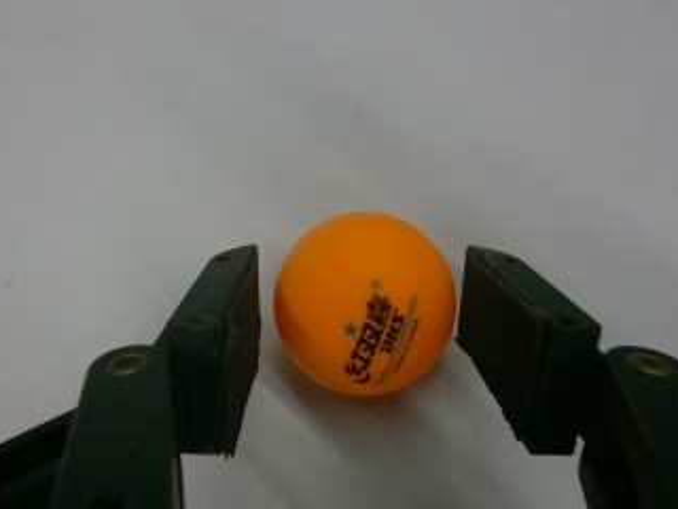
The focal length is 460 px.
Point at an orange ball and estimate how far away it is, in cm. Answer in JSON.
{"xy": [365, 287], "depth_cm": 7.3}
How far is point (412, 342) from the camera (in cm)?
7.5
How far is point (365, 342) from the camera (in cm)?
7.3
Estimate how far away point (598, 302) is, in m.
0.12
